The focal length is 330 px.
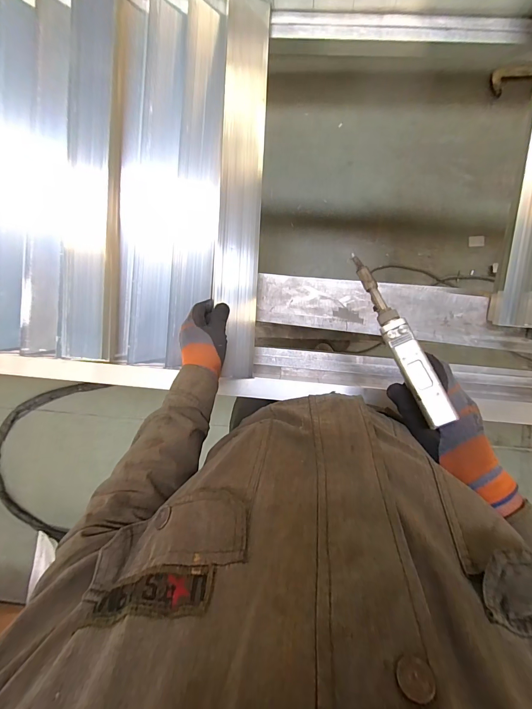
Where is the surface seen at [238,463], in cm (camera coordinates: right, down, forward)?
(-2.5, 10.2, 32.4)

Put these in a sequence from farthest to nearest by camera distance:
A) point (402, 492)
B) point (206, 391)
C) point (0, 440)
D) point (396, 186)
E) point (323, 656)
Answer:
point (0, 440) > point (396, 186) > point (206, 391) > point (402, 492) > point (323, 656)

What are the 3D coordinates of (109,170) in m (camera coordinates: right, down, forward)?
(-0.281, -0.336, 0.585)

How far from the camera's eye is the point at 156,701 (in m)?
0.180

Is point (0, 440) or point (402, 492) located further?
point (0, 440)

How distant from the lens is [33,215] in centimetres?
64.3

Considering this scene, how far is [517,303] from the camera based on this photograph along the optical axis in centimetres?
56.0

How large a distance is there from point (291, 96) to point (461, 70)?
691 mm

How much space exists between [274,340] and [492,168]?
1.145 meters

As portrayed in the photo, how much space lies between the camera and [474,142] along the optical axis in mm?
1304

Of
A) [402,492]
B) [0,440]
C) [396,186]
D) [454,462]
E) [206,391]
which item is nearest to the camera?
[402,492]

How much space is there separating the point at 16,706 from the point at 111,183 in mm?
666

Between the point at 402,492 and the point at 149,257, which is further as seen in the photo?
the point at 149,257

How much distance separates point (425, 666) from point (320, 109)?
163.3cm

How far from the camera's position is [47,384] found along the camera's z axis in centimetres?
150.4

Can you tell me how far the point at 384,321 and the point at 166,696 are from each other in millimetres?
376

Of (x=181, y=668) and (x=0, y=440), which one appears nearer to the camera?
(x=181, y=668)

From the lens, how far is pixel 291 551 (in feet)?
0.778

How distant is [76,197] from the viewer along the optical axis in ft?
1.951

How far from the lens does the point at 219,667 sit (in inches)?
7.38

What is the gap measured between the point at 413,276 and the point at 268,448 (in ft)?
4.102

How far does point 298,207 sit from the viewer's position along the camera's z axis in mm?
1360

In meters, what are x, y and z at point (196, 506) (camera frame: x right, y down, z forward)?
(-0.053, 0.116, 0.267)
